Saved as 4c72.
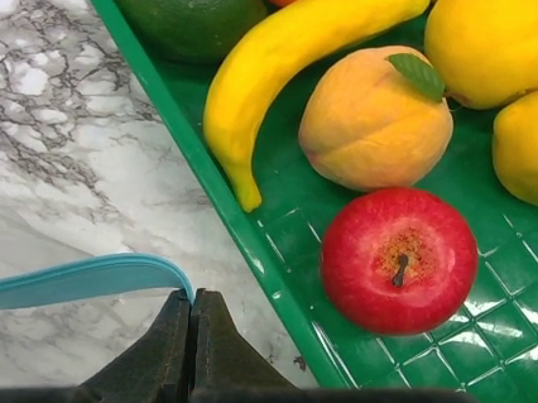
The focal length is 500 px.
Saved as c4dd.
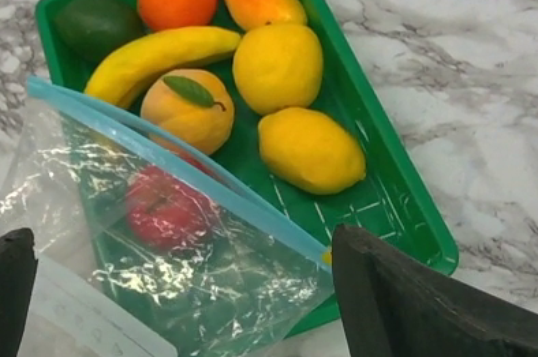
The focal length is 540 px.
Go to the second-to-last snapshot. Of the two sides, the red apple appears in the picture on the right.
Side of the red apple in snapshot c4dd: left.
